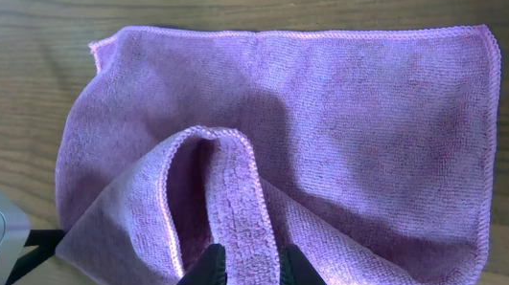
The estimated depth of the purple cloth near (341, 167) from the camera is 0.185 meters.
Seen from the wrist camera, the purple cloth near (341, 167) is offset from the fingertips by 0.053 meters to the right.
